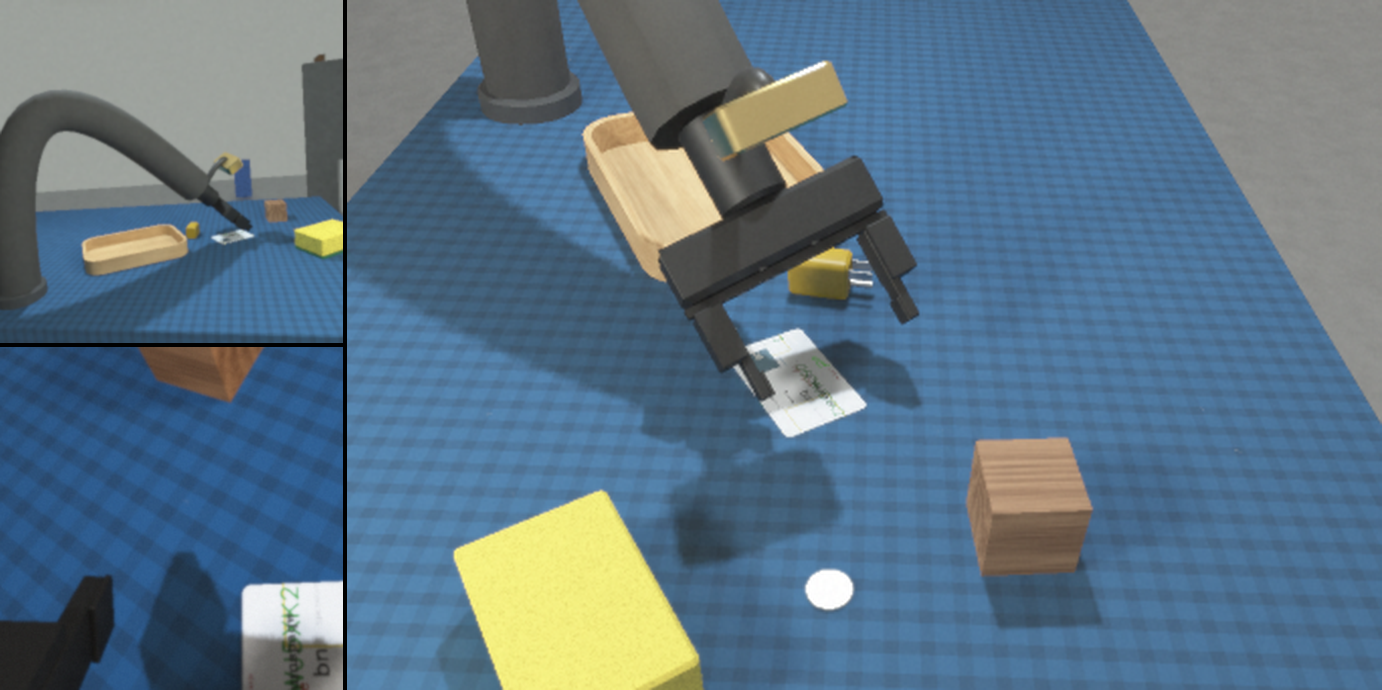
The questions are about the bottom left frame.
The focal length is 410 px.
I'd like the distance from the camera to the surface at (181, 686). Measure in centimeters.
16

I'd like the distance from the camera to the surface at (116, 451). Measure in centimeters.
21

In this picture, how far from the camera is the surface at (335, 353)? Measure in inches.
8

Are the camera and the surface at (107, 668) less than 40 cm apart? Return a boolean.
True

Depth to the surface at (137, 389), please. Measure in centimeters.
23

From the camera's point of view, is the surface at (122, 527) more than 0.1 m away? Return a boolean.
True

